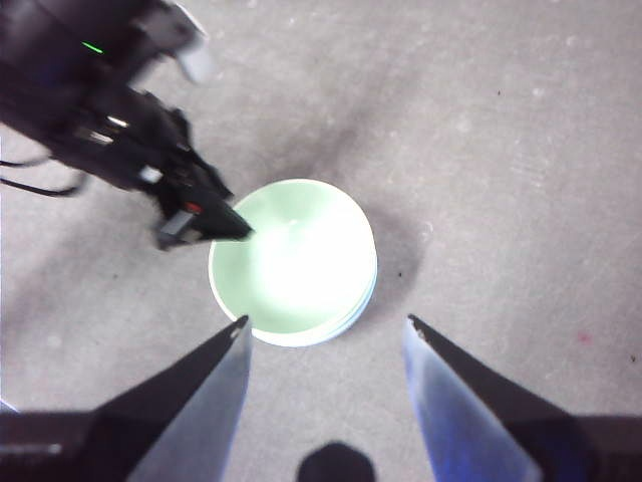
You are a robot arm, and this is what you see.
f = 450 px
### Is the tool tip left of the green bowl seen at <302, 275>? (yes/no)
No

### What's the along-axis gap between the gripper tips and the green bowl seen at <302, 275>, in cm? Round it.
27 cm

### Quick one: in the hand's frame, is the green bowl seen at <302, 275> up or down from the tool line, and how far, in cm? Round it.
Down: 11 cm

